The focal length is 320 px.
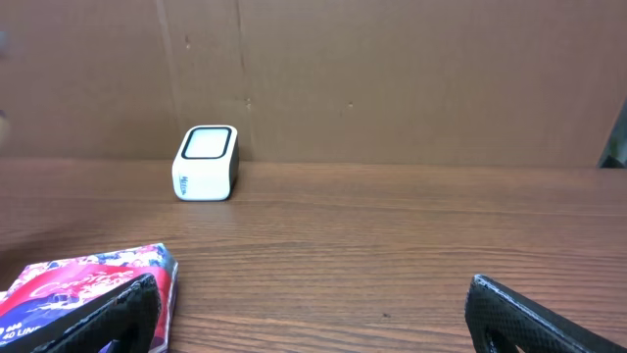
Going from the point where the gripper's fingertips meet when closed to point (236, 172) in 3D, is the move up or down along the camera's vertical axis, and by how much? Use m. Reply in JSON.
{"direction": "up", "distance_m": 0.040}

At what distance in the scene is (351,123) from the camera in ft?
1.99

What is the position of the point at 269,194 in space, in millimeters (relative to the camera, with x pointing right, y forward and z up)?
(-66, 521, -32)

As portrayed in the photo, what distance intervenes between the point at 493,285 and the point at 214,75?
1.948ft

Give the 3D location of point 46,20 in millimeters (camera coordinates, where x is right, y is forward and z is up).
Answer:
(-478, 570, 280)

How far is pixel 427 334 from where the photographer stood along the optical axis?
11.12 inches

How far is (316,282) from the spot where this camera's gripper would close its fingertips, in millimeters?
261

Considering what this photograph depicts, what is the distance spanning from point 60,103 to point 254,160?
40.9 centimetres

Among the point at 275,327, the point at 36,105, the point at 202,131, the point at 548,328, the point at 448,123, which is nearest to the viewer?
the point at 548,328

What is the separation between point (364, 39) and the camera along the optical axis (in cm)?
54.0

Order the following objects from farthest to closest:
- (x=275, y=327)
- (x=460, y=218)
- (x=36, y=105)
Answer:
(x=36, y=105), (x=460, y=218), (x=275, y=327)

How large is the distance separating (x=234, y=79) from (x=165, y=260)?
38.5cm

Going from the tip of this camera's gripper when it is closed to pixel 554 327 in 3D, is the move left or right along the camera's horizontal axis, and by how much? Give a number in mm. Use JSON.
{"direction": "right", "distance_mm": 49}

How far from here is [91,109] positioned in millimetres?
638

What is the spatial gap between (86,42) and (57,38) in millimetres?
56

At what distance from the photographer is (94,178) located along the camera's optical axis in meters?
0.59

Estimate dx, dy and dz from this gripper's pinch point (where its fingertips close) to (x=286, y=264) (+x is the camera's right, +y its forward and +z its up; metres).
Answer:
(-0.028, 0.275, -0.069)

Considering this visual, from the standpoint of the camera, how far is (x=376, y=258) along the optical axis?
14.81 inches

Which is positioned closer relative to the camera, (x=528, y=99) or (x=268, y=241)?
(x=268, y=241)

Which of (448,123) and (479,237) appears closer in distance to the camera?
(479,237)

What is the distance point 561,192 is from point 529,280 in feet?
0.85

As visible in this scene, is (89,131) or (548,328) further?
(89,131)

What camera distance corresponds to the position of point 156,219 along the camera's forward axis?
462 millimetres

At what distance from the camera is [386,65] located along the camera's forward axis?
0.56 m

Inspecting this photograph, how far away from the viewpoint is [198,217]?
463 mm

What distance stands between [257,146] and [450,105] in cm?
37.4

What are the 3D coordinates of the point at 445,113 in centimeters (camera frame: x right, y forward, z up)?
(24.7, 58.2, 11.3)
